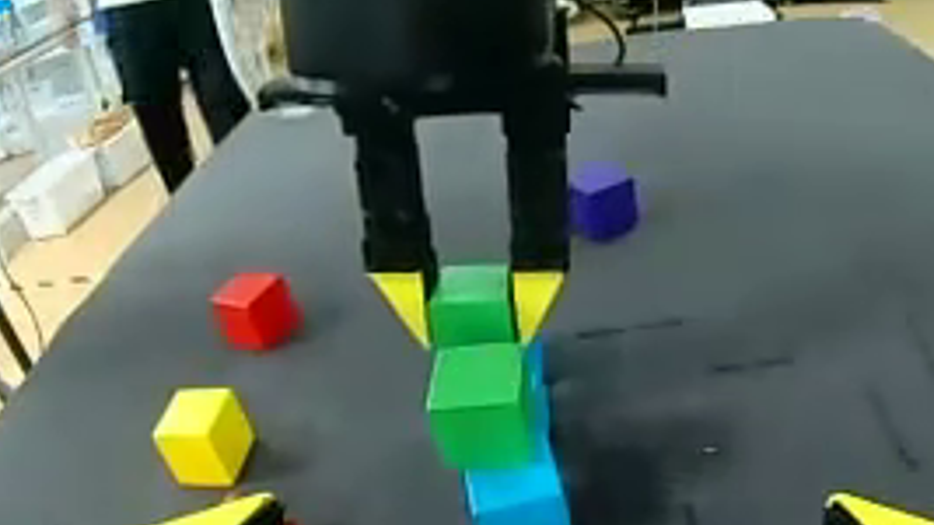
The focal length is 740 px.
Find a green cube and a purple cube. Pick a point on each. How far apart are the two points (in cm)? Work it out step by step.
Green cube: at (480, 386), depth ~ 22.8 cm
Purple cube: at (606, 211), depth ~ 40.6 cm
Difference in the image plane ~ 7.8 cm
Depth difference = 40.6 - 22.8 = 17.8 cm
Distance = sqrt(difference in the image plane**2 + depth difference**2) = sqrt(7.8**2 + 17.8**2) = 19.4 cm
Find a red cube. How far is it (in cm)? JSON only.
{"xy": [257, 309], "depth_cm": 35.1}
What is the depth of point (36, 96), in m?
3.35
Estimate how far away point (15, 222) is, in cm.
252.1
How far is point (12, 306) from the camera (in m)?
2.04
